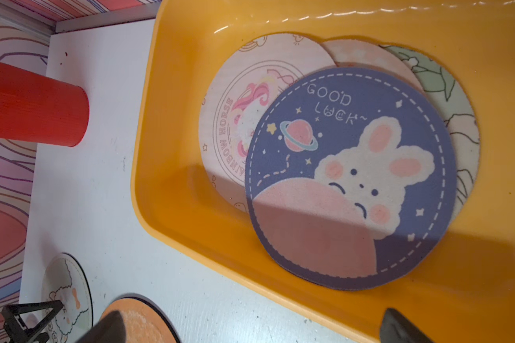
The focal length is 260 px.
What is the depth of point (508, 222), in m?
0.186
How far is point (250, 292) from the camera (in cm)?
29.4
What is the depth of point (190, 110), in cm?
33.2
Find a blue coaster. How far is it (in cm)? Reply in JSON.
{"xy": [350, 178], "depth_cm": 23.6}
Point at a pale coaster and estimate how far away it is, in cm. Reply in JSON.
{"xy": [276, 59], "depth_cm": 28.2}
